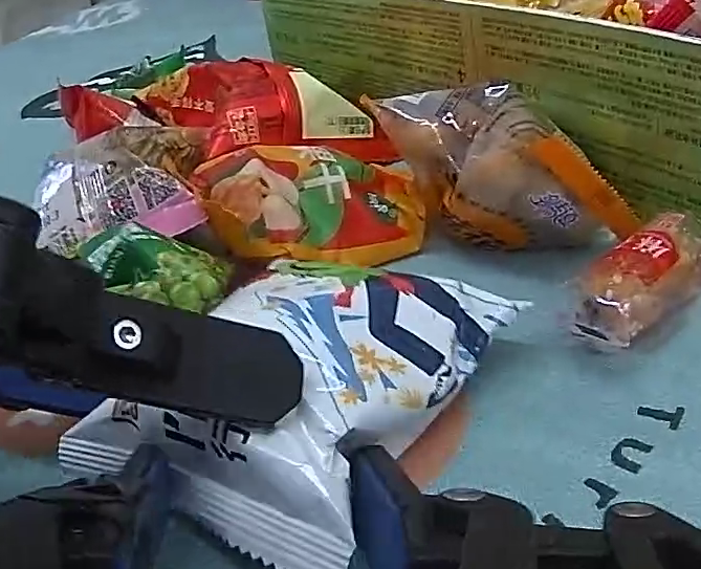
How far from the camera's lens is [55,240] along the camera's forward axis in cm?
23.9

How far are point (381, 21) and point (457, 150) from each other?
0.303 feet

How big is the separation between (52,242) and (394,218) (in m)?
0.111

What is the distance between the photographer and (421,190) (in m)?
0.245

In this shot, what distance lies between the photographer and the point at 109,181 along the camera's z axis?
23.5cm

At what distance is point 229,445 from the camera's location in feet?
0.420

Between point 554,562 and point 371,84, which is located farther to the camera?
point 371,84

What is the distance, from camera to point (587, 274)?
200mm

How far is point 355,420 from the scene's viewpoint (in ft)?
0.450

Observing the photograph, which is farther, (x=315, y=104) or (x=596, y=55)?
(x=315, y=104)

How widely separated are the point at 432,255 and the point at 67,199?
0.393 feet

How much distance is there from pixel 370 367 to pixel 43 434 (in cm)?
10.3

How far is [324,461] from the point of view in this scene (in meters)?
0.127

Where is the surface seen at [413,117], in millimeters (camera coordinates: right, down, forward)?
(20, -51, 238)

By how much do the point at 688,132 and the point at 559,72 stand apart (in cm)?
4.9

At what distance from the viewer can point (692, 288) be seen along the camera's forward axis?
20.0 cm

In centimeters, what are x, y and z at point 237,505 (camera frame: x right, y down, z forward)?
(-1.9, 3.9, 13.2)

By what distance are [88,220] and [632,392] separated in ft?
0.543

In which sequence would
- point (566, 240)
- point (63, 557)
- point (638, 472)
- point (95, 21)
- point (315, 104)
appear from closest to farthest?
point (63, 557) < point (638, 472) < point (566, 240) < point (315, 104) < point (95, 21)

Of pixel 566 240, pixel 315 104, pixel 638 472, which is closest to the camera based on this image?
pixel 638 472

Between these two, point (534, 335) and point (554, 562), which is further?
point (534, 335)

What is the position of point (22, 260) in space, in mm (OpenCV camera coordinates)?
(-42, -3, 94)

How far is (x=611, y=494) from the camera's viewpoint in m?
0.158
